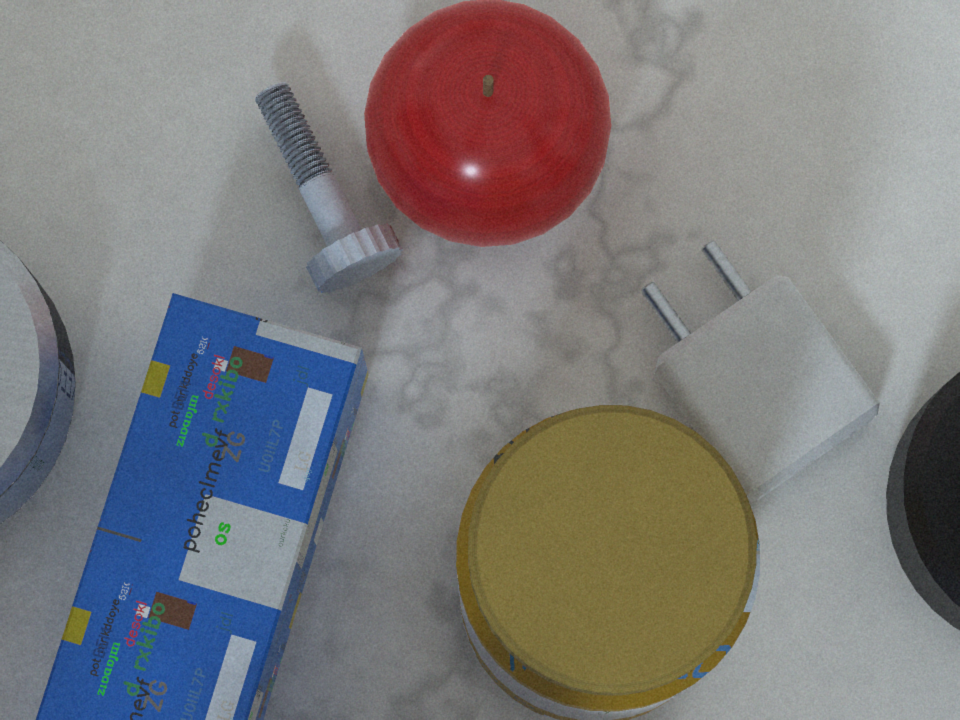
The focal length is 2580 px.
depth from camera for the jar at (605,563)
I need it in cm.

53.9 cm

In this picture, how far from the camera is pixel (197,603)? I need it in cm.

61.1 cm

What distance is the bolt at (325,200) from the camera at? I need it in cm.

65.2 cm

